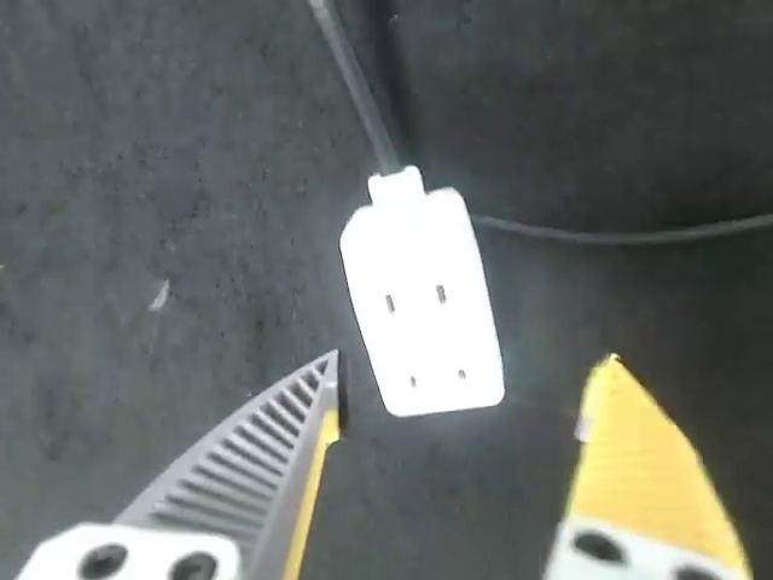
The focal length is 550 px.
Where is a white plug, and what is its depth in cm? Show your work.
Location: (408, 247)
Endpoints: (392, 175), (446, 411)
Apparent span = √((446 - 392)² + (411 - 175)²) = 242 px
Actual span ≈ 5.0 cm
Distance from the camera = focal length × actual span / apparent span = 550 × 5.0 / 242 = 11.4 cm
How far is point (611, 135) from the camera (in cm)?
12.5
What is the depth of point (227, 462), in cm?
9.1
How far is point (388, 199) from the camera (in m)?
0.11
